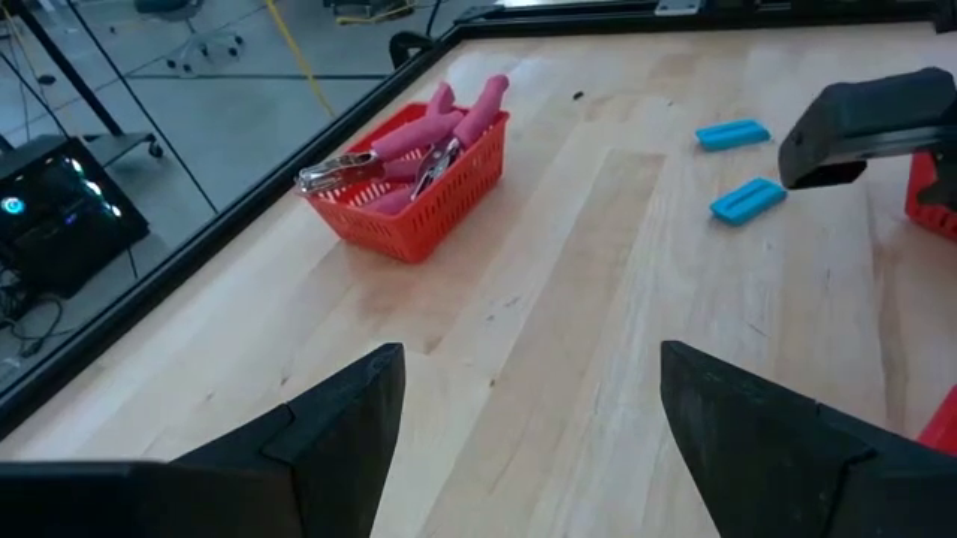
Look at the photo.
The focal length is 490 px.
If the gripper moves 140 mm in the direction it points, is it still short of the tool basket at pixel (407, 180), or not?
yes
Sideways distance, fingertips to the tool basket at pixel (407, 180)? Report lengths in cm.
7.3 cm to the left
